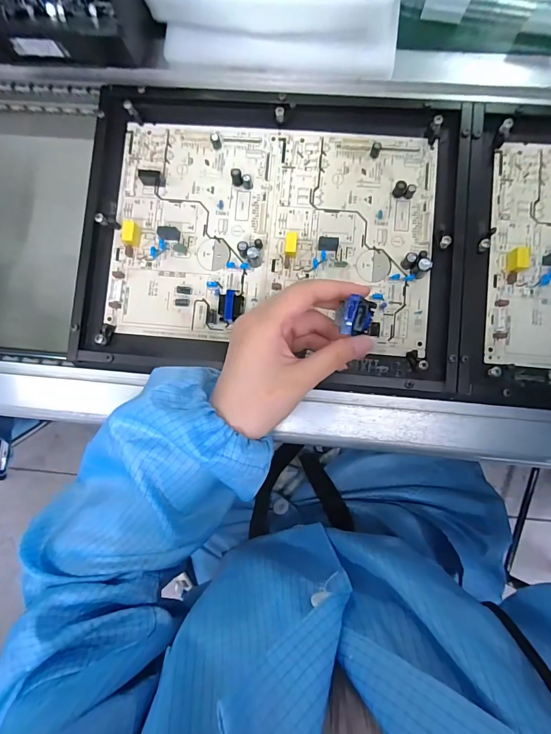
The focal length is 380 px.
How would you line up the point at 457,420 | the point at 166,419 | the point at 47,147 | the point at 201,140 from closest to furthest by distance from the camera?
the point at 166,419, the point at 457,420, the point at 201,140, the point at 47,147

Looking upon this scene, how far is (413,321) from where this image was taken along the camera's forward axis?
33.6cm

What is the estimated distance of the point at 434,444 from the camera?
1.041 feet

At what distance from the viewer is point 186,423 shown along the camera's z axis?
229 millimetres

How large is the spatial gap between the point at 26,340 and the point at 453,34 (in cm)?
56.4

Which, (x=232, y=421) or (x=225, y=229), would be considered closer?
(x=232, y=421)

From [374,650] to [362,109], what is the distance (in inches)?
16.19

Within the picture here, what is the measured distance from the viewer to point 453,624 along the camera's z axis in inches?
8.50

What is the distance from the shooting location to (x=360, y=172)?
1.139 feet

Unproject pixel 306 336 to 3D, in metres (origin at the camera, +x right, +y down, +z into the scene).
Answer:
(0.023, -0.022, 0.276)

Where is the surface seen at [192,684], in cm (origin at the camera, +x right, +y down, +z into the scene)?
(-4.5, 17.1, 20.4)

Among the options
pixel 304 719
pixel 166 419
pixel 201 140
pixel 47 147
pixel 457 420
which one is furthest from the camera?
pixel 47 147

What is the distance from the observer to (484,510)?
17.98 inches

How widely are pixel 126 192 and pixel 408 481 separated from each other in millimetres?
458

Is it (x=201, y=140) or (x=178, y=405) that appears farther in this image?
(x=201, y=140)

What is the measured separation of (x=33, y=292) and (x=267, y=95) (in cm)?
36.3

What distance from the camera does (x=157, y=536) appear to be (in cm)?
27.0

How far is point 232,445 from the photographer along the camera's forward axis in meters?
0.233

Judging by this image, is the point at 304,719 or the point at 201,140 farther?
the point at 201,140

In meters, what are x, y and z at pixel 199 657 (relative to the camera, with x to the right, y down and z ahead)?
(-0.044, 0.168, 0.221)

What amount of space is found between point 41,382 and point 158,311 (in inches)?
21.66

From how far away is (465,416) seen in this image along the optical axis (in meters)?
0.322

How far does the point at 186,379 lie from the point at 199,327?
0.095 metres
